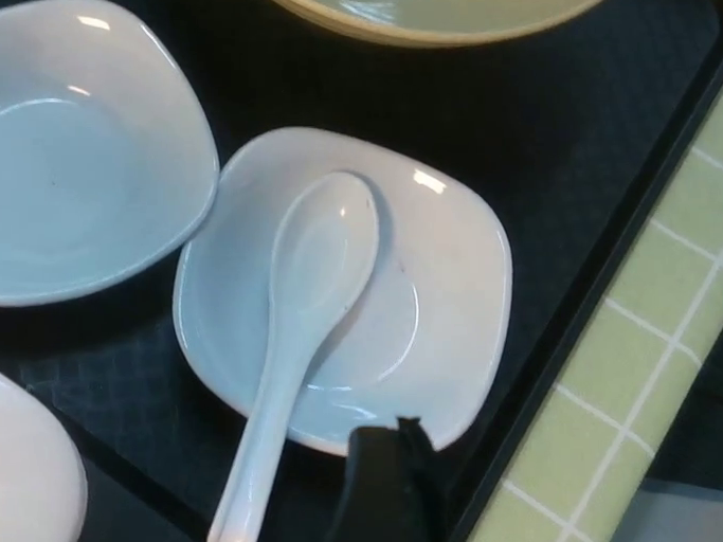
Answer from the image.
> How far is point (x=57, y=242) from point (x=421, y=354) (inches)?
5.9 inches
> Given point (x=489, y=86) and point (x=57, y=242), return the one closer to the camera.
point (x=57, y=242)
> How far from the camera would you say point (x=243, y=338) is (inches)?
14.1 inches
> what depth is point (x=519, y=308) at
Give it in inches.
16.1 inches
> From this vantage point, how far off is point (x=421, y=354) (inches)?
14.8 inches
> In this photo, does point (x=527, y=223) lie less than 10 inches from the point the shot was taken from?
no
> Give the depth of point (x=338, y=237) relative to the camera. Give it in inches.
15.1 inches
